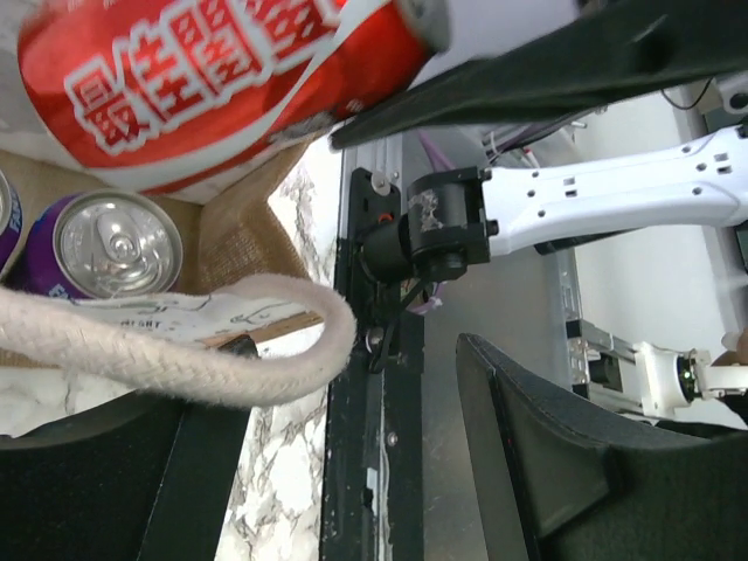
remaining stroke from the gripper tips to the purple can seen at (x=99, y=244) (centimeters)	6
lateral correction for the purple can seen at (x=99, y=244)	left
